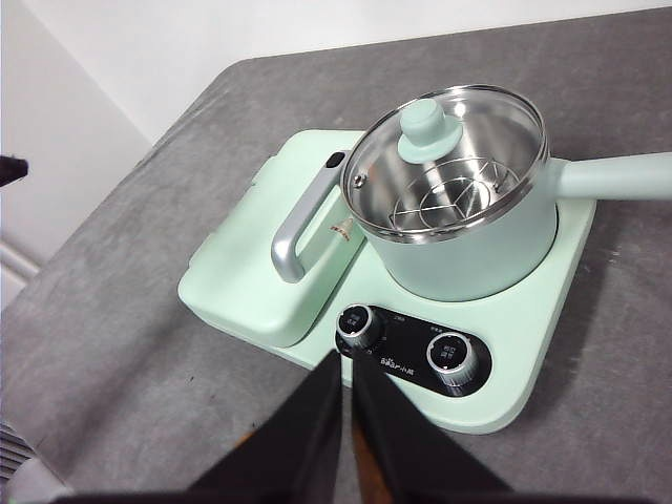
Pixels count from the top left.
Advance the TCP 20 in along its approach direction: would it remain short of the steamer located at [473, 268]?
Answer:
No.
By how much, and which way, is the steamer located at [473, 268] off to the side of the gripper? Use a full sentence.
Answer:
The sideways correction needed to align the end effector with the steamer located at [473, 268] is 0.09 m to the right.
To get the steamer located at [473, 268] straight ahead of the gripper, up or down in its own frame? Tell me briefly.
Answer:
Move the gripper down.
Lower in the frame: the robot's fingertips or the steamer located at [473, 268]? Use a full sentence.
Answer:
In the frame, the robot's fingertips appear lower than the steamer located at [473, 268].
